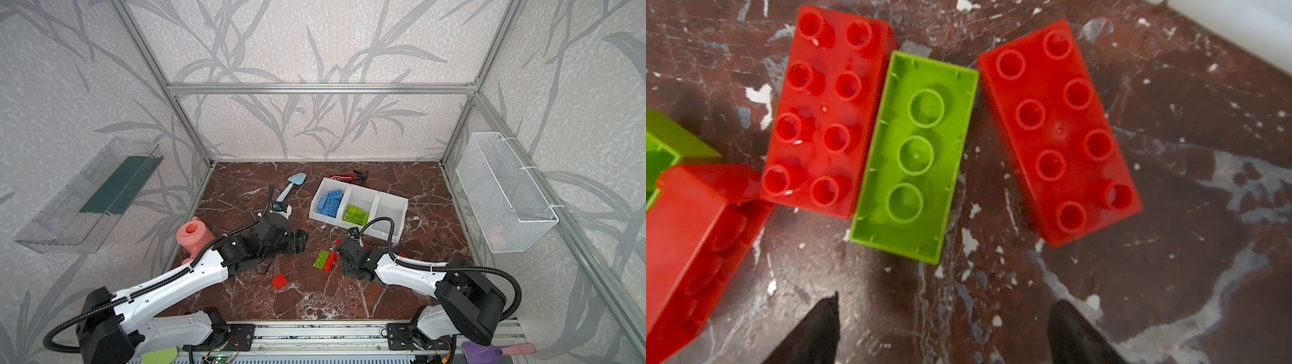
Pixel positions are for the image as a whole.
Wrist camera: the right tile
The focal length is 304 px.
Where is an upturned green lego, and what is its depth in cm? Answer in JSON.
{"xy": [915, 157], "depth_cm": 10.7}
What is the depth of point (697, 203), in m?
0.088
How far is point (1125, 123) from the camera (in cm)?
11.7
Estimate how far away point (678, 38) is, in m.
0.125
